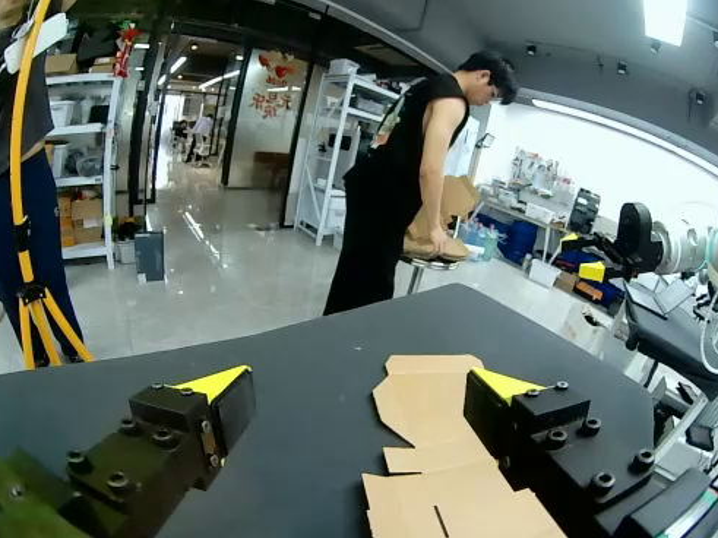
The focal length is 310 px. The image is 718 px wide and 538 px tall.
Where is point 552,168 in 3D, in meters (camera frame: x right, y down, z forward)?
(2.967, -1.524, 3.902)

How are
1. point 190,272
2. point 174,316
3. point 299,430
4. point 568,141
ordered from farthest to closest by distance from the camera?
point 568,141 → point 190,272 → point 174,316 → point 299,430

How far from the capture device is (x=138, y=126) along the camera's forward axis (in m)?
1.88

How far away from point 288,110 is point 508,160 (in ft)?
11.50

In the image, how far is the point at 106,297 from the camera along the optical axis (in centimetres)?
150.6

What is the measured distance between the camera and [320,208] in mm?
3138

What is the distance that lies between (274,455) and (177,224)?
330.0cm

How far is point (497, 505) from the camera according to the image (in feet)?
0.83

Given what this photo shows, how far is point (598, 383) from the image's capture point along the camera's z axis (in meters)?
0.49

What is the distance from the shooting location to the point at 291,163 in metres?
3.25

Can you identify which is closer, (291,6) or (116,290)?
(116,290)

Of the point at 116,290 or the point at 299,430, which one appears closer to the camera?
the point at 299,430

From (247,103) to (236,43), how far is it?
2.498 feet

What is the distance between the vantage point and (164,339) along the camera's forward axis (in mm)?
1386

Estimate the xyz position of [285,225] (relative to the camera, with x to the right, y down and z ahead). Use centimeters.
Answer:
(-85.3, -50.2, 351.6)

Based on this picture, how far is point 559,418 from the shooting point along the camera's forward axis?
2.40 inches

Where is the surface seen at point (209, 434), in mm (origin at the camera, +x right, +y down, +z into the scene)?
(-42, 47, 71)

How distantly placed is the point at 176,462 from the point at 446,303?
734mm

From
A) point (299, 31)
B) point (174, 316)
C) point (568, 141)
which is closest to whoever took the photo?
point (174, 316)

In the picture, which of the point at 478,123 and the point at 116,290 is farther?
the point at 478,123

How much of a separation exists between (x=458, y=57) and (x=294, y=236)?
357.2 cm

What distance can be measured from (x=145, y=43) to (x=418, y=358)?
10.211 ft

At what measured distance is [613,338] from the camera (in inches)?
63.47
